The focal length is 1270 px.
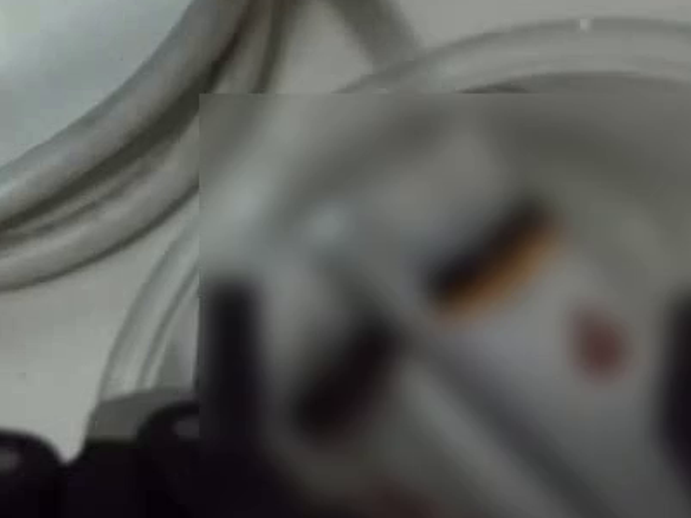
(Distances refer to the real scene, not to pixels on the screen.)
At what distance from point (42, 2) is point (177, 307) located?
56 mm

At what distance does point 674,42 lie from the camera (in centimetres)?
21.4

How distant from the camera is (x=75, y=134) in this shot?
0.203m

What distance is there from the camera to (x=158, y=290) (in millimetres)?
217

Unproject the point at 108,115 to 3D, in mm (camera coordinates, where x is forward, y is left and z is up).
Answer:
(202, 38, 23)

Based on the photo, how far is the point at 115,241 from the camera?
8.36 inches

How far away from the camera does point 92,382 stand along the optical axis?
221 mm

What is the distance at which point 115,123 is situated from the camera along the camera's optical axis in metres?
0.202

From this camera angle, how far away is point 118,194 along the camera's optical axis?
0.210 m

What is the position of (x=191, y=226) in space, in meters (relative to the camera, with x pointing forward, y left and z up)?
(0.214, 0.026, 0.006)

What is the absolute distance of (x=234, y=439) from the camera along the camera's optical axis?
0.404ft

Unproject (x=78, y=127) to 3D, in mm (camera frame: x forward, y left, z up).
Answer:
(203, 44, 21)

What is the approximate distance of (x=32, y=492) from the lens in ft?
0.365
